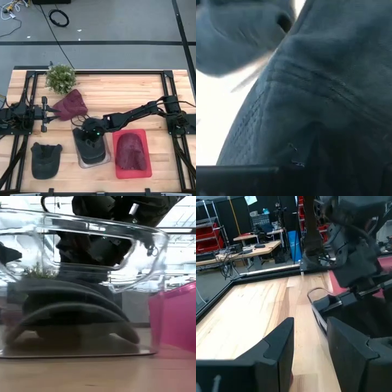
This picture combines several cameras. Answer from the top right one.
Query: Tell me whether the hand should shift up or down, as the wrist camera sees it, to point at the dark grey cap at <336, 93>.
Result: up
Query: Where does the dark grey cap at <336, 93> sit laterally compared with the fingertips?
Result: 2mm right
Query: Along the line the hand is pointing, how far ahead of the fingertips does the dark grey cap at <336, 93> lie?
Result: 24mm
